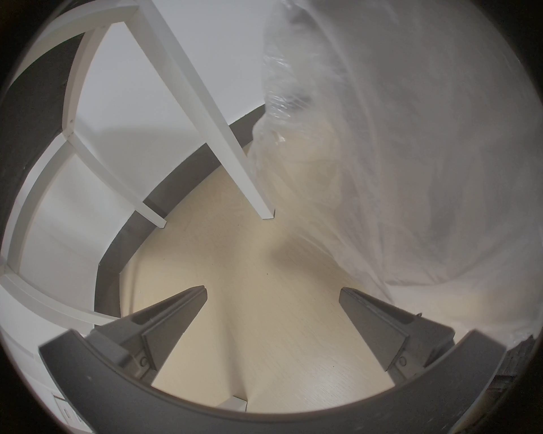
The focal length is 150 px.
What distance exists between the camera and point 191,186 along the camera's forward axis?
46.3cm

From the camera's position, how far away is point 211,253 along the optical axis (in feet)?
0.920

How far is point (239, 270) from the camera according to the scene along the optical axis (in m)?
0.238

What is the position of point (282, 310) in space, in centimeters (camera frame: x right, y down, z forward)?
(1.4, 12.9, 18.2)

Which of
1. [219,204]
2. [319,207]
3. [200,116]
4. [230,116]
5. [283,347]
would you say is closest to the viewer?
[200,116]

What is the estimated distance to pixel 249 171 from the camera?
0.209 metres

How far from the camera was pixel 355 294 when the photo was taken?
0.069m

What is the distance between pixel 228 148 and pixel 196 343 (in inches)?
12.31

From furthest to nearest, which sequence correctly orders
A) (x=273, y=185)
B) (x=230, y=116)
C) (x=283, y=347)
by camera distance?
(x=230, y=116)
(x=273, y=185)
(x=283, y=347)

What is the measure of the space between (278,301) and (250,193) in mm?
169

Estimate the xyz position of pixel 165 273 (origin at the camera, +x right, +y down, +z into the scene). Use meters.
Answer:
(-0.266, 0.138, 0.303)

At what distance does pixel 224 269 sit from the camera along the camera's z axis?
0.817 ft

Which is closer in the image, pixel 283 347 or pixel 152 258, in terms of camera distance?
pixel 283 347

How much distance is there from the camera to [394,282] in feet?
0.475

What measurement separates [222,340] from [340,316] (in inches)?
7.08

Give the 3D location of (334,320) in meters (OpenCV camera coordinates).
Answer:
(0.079, 0.131, 0.153)

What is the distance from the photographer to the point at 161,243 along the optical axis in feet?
1.232

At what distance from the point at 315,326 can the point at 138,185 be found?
0.555 meters

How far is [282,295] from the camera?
0.194m

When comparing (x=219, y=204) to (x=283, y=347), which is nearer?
(x=283, y=347)

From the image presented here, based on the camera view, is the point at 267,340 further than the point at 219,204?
No

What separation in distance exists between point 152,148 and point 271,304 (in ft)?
1.627

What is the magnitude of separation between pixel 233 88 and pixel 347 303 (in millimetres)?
587
